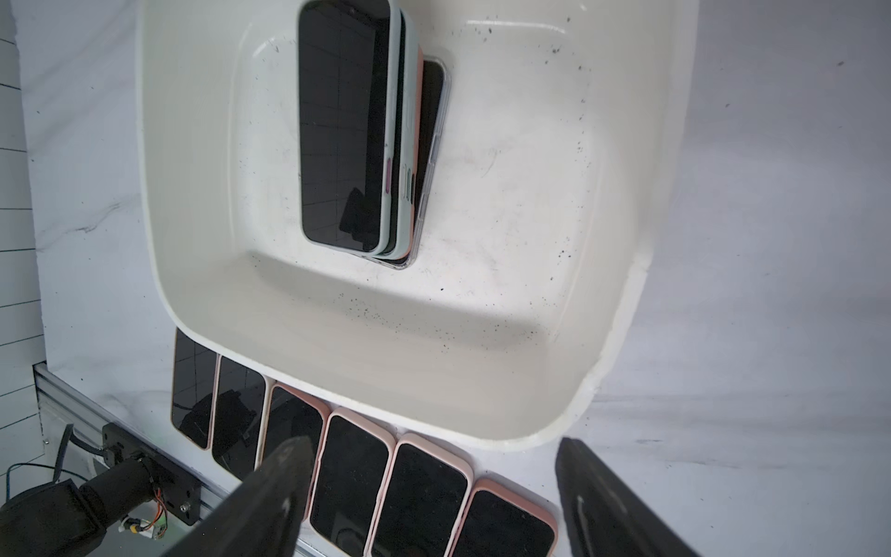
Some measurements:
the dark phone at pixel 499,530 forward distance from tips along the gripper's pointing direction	8.7 cm.
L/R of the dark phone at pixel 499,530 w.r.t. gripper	Right.
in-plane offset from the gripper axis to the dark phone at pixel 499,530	5.4 cm right, then 21.2 cm down.
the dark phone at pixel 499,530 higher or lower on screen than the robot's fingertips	Lower.
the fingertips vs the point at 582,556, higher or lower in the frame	Higher.
